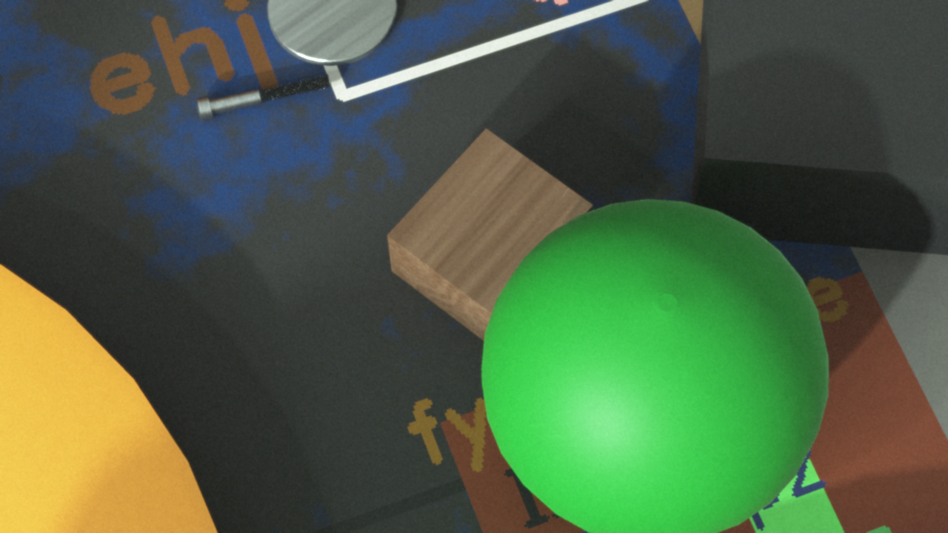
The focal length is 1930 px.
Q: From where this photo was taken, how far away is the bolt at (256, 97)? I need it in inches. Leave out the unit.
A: 14.5
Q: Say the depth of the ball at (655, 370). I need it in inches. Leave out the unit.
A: 11.4
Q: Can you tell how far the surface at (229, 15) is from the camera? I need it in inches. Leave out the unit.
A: 15.0
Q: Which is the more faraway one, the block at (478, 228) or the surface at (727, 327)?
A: block at (478, 228)
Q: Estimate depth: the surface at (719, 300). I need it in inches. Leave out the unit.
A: 11.6
